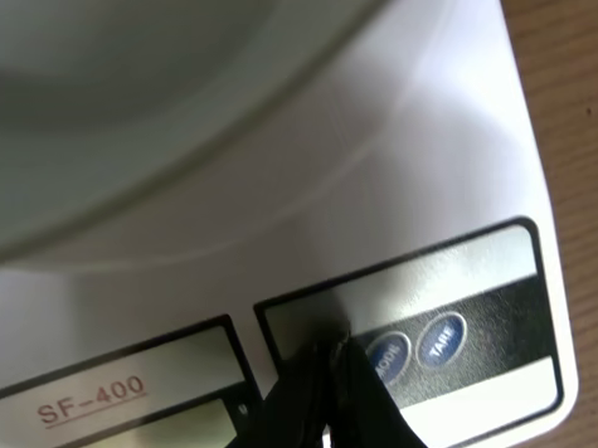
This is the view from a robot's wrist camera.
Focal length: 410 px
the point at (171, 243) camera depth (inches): 3.4
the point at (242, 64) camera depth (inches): 3.3
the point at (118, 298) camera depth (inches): 3.5
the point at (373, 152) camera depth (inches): 3.4
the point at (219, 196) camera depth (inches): 3.3
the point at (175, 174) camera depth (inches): 3.2
